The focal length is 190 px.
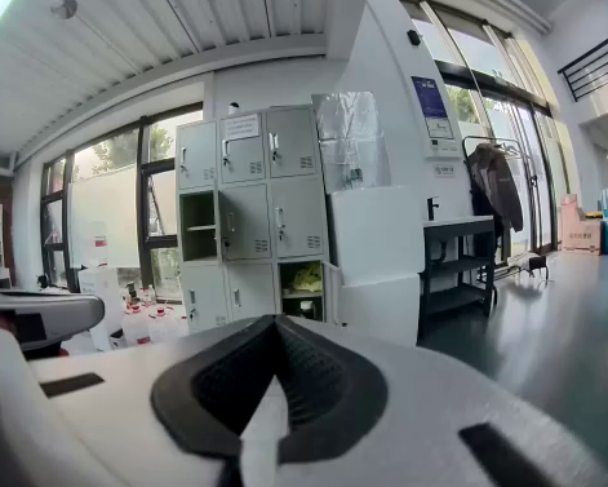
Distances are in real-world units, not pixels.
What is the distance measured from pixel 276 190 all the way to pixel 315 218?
268mm

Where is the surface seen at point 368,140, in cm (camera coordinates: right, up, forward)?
(41.6, 62.6, 109.7)

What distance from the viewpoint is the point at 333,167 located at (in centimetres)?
109.8

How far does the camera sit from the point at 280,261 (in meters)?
1.083

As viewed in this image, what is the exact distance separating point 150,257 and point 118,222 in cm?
68.0

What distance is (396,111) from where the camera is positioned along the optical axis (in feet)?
4.835

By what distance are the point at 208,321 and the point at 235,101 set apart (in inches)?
70.67

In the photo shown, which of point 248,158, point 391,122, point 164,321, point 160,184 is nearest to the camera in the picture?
point 248,158

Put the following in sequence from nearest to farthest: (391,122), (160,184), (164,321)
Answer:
1. (164,321)
2. (391,122)
3. (160,184)

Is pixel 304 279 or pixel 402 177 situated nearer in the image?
pixel 304 279

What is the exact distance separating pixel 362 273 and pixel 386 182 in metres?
0.556

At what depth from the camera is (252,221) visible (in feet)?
3.473

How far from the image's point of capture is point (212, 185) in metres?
1.029

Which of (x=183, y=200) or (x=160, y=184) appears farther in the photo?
(x=160, y=184)

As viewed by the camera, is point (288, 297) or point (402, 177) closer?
point (288, 297)

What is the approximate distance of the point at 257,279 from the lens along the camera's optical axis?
108.9 centimetres

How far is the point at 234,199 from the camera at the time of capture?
1042 mm

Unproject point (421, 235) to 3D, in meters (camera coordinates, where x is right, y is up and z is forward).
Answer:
(0.675, 0.033, 1.061)

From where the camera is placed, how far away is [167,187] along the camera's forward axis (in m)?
1.749

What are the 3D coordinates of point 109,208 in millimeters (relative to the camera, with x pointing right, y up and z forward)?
(-2421, 377, 1698)

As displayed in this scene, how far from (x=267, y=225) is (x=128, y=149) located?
7.486 ft

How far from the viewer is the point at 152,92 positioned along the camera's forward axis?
1.307 m

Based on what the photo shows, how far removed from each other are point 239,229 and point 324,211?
0.491 metres
